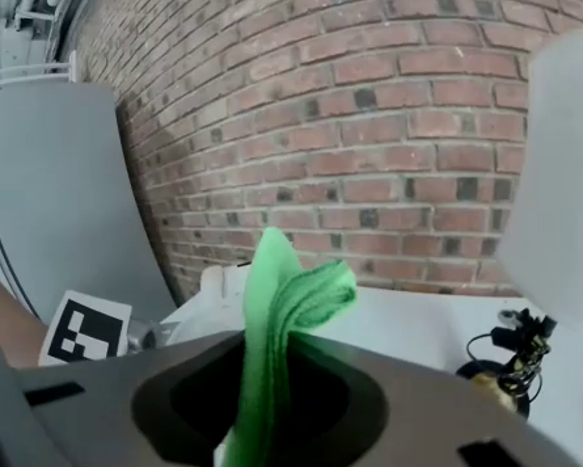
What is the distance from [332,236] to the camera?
1.475 feet

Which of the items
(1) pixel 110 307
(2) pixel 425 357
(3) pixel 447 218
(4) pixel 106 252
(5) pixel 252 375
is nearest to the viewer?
(5) pixel 252 375

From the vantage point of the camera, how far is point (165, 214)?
66.9 cm

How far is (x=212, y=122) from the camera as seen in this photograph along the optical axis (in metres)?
0.45

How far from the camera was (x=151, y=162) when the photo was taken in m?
0.59

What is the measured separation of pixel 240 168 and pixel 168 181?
0.32 m

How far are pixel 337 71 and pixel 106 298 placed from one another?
0.94 metres

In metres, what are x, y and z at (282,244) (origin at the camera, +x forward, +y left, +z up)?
(0.124, 0.006, -0.007)

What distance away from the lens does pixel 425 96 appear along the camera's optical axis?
0.28 metres

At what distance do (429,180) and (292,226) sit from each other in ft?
1.01

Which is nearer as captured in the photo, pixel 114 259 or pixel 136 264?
pixel 114 259

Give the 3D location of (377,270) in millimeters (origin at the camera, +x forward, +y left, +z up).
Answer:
(437, -199, -85)

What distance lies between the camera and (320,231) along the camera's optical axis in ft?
1.50

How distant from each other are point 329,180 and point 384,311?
29.1 cm

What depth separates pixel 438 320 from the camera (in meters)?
0.32

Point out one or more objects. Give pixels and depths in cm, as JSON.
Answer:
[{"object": "cloth", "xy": [274, 327], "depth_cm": 9.9}]

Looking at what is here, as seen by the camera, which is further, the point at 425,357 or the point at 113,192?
the point at 113,192

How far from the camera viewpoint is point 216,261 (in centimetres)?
64.5
